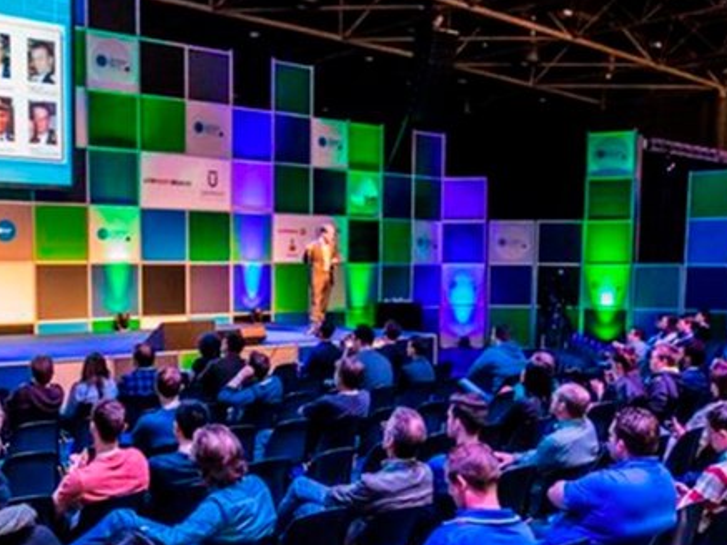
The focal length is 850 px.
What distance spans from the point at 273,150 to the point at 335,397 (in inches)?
304

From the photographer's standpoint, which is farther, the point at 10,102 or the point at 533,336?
the point at 533,336

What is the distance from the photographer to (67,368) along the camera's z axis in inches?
361

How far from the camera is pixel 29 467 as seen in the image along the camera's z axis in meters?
4.70

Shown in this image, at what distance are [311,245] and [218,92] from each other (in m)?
2.71

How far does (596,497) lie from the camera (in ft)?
12.2

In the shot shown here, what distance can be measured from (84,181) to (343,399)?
21.2 feet

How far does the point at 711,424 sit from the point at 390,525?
1689 millimetres

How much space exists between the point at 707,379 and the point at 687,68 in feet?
46.0

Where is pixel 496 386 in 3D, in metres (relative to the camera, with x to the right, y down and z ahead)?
(1.30, 1.12, 8.33)

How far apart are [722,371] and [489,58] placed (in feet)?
49.3

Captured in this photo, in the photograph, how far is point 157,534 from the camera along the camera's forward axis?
11.9ft

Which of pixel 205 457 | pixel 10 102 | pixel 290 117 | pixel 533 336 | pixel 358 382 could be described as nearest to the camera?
pixel 205 457

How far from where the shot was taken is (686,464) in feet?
18.3

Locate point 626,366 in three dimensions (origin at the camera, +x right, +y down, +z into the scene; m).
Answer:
(2.34, 0.84, 7.60)

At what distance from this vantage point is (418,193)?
52.7 ft

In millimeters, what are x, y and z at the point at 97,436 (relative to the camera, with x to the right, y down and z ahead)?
(-1313, 809, 4175)

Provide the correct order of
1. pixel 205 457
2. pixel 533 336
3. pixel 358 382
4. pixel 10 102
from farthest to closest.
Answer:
pixel 533 336, pixel 10 102, pixel 358 382, pixel 205 457

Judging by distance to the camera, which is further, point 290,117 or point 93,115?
point 290,117

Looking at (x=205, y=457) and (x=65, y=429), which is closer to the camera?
(x=205, y=457)

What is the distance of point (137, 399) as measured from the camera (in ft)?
23.0

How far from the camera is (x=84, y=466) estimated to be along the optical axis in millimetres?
4161

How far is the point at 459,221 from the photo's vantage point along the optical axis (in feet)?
54.9
